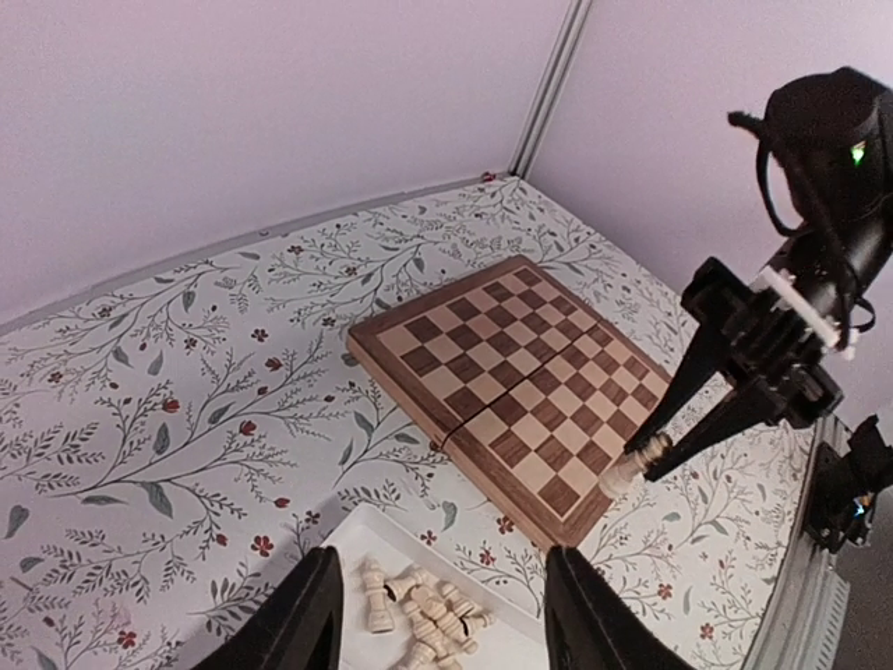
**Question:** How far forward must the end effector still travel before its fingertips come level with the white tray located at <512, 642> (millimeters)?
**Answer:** Estimated 109 millimeters.

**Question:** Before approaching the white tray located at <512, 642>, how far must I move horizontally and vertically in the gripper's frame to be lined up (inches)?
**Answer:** Shift 2.0 inches right and 10.1 inches down.

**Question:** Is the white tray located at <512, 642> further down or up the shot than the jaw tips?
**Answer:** The white tray located at <512, 642> is further down in the shot.

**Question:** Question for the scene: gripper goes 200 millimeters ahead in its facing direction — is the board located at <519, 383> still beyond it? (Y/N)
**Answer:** Y

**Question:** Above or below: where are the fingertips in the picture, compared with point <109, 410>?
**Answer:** The fingertips appear below point <109, 410> in the picture.

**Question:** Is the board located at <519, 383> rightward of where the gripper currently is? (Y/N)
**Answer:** Y

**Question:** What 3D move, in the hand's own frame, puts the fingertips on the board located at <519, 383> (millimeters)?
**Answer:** Shift 74 millimeters right, 159 millimeters down and 331 millimeters forward.

